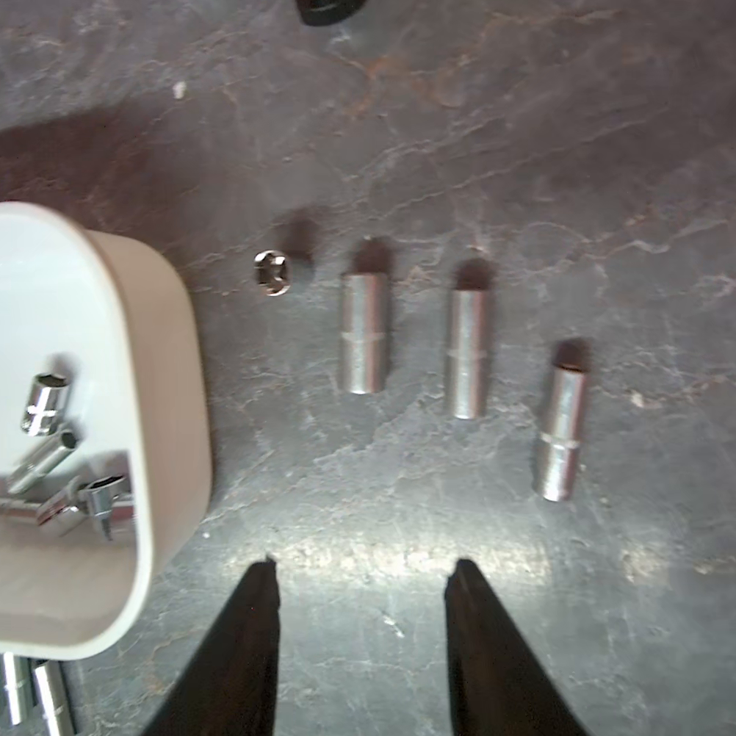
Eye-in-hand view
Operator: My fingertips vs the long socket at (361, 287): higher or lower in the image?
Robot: In the image, the fingertips appear lower than the long socket at (361, 287).
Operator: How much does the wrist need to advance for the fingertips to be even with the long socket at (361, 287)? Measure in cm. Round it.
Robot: It's 12 cm.
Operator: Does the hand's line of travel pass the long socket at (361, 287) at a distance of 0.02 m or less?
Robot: Yes.
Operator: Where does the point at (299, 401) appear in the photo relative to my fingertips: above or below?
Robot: In the photo, the point at (299, 401) is above the fingertips.
